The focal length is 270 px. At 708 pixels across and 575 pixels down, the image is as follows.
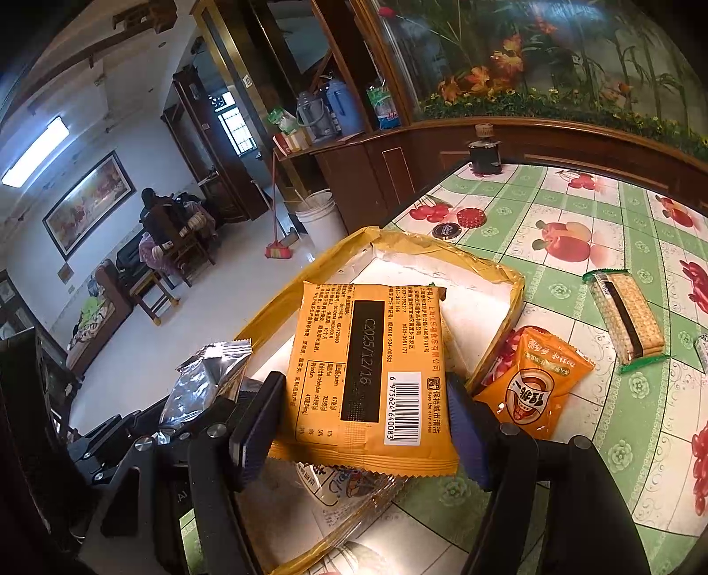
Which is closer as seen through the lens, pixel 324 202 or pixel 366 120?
pixel 366 120

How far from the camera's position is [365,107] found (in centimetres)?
116.8

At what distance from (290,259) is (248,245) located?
970 mm

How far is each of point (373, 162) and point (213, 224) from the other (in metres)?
2.642

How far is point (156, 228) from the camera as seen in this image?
2.222 m

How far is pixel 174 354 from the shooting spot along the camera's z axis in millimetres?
1783

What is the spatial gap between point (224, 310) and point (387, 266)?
1.984 metres

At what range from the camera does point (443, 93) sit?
3.046ft

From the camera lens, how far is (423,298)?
0.433 feet

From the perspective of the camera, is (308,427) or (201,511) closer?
(201,511)

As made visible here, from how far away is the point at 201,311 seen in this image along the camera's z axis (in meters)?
2.094

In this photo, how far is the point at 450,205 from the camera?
1.211 ft

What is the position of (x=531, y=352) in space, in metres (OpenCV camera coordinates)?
(0.121, 0.034, 0.166)

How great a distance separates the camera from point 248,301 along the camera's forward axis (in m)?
1.900

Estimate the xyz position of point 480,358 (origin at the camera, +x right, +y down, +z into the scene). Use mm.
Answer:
(90, 40, 191)

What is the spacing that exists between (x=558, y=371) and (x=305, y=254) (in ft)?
6.748

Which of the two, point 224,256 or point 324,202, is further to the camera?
point 224,256

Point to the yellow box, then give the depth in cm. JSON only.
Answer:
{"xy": [516, 283], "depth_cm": 18.5}
